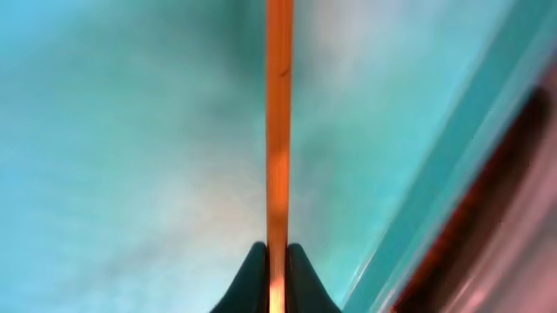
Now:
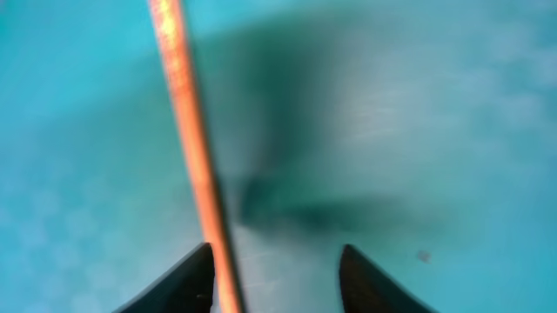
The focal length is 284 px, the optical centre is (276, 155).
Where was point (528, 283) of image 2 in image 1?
[378, 72]
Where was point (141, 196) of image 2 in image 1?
[48, 81]
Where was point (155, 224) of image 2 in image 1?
[69, 103]
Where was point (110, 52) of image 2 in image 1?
out of view
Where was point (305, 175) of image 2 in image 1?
[173, 23]
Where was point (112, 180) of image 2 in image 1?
[17, 72]
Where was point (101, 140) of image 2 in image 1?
out of view
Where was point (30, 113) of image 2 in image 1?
out of view
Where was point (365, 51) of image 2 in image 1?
out of view
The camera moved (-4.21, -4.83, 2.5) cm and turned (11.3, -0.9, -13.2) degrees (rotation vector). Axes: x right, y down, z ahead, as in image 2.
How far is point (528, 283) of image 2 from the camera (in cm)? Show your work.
Match in image 1: (378, 72)
Lens distortion: small
With the camera's turn undone = (378, 72) rotated by (-11.3, 0.9, 13.2) degrees = (390, 154)
Disparity in x = 390 − 528 = -138 px
Pixels from centre = 390 − 276 = 114 px
Depth = (focal length × move right − pixels from centre × move ahead) / disparity = (284 × (-4.21) − 114 × 2.5) / (-138) = (-1195.64 − 285) / (-138) = -1480.64 / (-138) = 10.7 cm
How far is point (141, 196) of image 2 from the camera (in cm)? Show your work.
Match in image 1: (48, 81)
Lens distortion: small
With the camera's turn undone = (48, 81) rotated by (-11.3, 0.9, 13.2) degrees = (81, 92)
Disparity in y = 92 − 196 = -104 px
Pixels from centre = 92 − 155 = -63 px
Depth = (focal length × move down − pixels from centre × move ahead) / disparity = (284 × (-4.83) − (-63) × 2.5) / (-104) = (-1371.72 − (-157.5)) / (-104) = -1214.22 / (-104) = 11.7 cm
